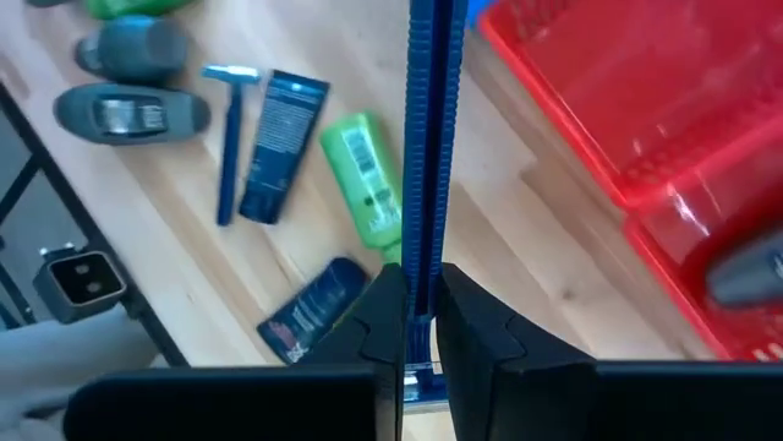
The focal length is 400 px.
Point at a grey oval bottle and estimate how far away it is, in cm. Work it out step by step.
Location: (748, 272)
Edge pixels: (745, 246), (745, 306)
Apparent size = 306 - 246 = 60 px
True size ≈ 2.9 cm
Depth = focal length × true size / apparent size = 400 × 2.9 / 60 = 19.3 cm
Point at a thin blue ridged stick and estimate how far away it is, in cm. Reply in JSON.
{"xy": [427, 146], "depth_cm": 8.6}
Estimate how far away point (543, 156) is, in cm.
22.8
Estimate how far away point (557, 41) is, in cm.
21.6
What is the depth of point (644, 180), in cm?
17.7
